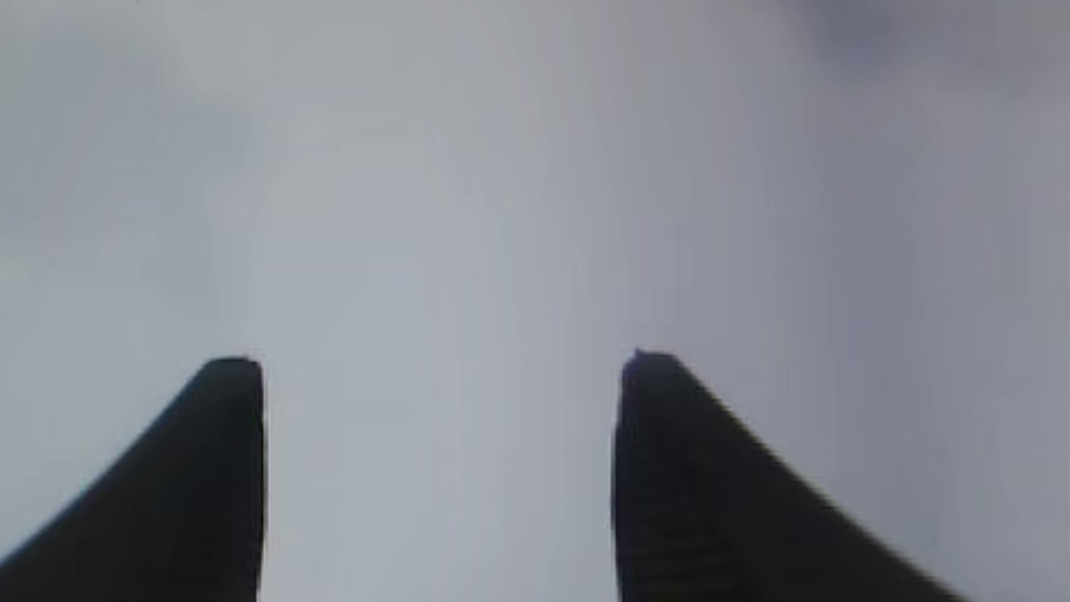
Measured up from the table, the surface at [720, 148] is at 0.0 inches.
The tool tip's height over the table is 9.5 inches.
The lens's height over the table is 14.3 inches.
